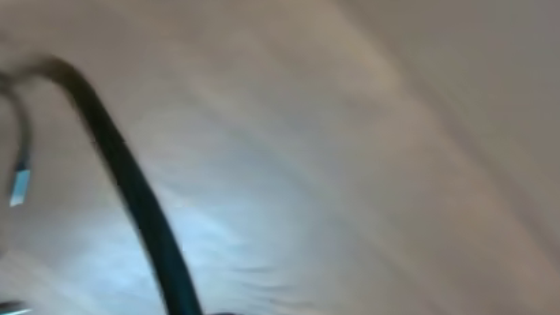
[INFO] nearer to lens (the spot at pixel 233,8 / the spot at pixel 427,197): The spot at pixel 233,8.
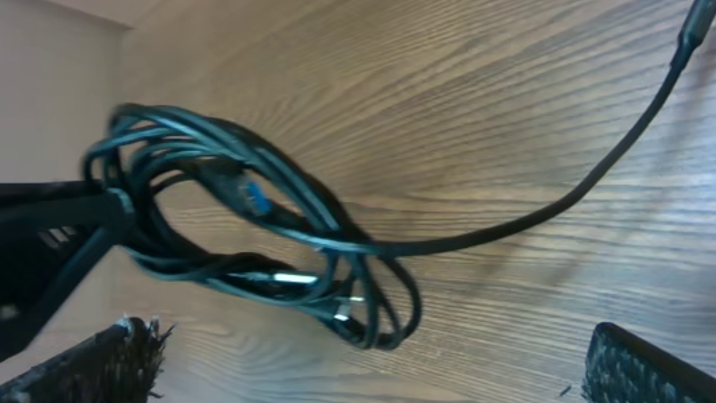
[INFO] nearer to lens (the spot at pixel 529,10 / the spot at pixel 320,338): The spot at pixel 529,10.
